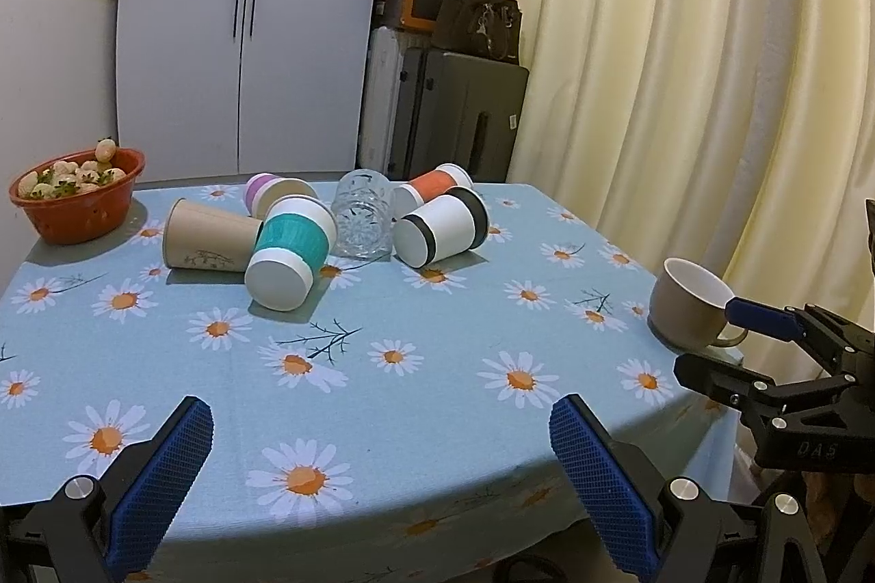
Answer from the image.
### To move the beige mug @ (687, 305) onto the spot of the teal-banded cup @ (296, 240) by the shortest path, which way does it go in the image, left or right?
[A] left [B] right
A

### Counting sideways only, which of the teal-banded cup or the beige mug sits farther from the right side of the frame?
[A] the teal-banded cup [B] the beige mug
A

